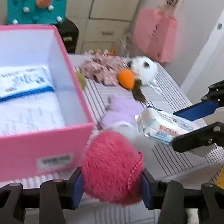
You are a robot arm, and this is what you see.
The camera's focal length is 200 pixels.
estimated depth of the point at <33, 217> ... 0.222 metres
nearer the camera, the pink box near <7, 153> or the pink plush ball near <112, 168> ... The pink plush ball
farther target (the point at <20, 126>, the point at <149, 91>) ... The point at <149, 91>
